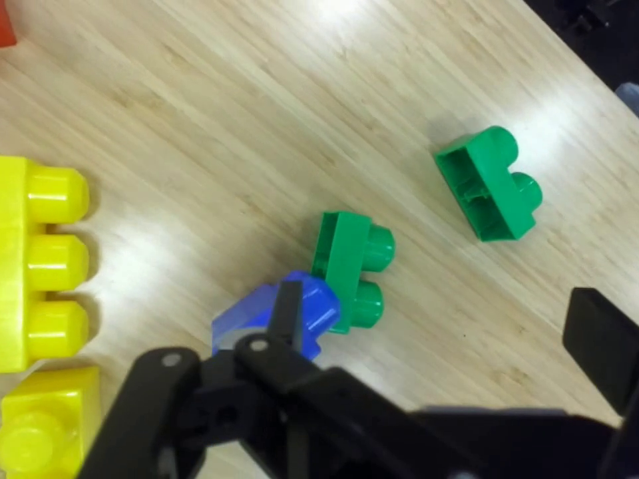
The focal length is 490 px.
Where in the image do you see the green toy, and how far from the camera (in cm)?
(345, 265), 24.1 cm

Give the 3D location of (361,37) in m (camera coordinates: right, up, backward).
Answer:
(0.024, 0.114, -0.276)

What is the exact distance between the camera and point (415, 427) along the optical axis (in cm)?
8.0

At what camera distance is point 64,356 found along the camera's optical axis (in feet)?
0.830

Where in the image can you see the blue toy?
[257, 308]

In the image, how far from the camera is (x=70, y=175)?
230mm

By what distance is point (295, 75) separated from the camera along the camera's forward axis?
0.269 m

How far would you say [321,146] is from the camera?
0.896 ft

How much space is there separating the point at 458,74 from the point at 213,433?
25.1 centimetres

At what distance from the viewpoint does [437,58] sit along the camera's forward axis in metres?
0.286

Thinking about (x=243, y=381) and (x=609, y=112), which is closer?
(x=243, y=381)

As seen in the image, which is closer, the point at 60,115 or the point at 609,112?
the point at 60,115

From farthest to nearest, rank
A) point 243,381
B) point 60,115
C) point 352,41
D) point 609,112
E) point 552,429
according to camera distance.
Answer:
point 609,112 → point 352,41 → point 60,115 → point 243,381 → point 552,429

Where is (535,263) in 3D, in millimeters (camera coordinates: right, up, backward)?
(139, -16, -305)

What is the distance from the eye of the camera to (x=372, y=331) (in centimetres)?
28.4

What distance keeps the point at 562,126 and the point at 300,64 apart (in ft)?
0.568

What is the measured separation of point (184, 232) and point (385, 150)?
0.120 meters

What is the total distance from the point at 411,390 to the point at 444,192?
0.398ft

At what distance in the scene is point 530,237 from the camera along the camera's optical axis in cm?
30.3
